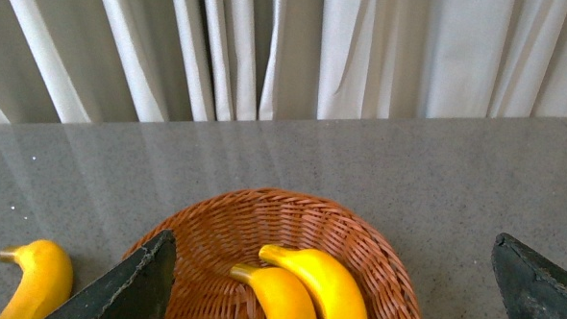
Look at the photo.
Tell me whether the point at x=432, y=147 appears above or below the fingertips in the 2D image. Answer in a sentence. The point at x=432, y=147 appears above the fingertips in the 2D image.
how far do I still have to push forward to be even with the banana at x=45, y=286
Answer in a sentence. Only counting the approach direction, the banana at x=45, y=286 is forward of the fingertip plane by 6.1 inches.
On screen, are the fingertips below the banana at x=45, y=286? No.
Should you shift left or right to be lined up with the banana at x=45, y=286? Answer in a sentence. For alignment with the banana at x=45, y=286, the direction of travel is left.
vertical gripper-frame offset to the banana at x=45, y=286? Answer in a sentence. Relative to where the jaws point in the wrist view, the banana at x=45, y=286 is 7.7 inches down.
